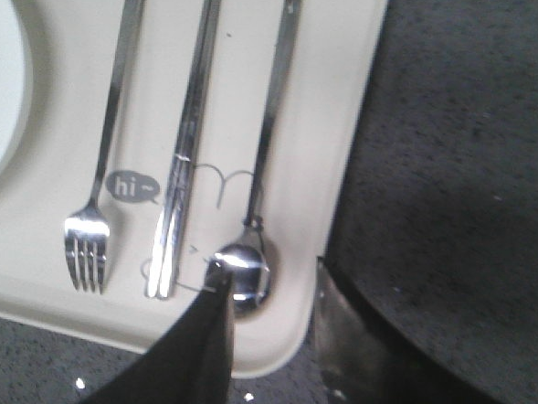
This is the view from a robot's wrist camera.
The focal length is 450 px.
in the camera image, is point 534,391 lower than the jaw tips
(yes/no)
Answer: Yes.
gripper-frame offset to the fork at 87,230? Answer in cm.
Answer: It's 10cm left, 4cm down and 12cm forward.
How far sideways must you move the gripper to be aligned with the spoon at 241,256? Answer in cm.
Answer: Should be 2cm left.
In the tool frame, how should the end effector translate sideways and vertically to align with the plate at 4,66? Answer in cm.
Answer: You'd move 15cm left and 4cm up.
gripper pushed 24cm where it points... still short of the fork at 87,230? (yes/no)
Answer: No
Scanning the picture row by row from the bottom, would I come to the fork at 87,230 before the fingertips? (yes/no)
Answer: No.
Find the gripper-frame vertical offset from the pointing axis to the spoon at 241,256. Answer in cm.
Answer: It's 5cm down.
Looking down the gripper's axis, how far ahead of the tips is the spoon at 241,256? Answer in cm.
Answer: Something like 12cm.
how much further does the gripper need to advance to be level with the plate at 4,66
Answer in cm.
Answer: About 16cm.
